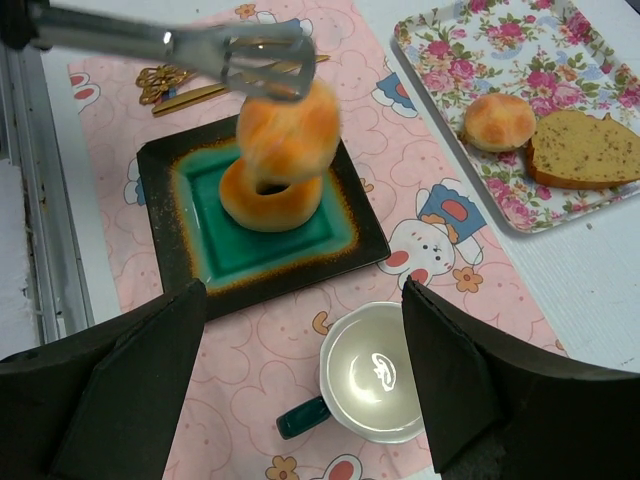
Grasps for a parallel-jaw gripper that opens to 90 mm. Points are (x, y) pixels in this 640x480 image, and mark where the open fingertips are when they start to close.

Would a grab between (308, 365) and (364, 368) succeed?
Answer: Yes

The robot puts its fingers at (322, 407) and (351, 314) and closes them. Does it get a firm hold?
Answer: No

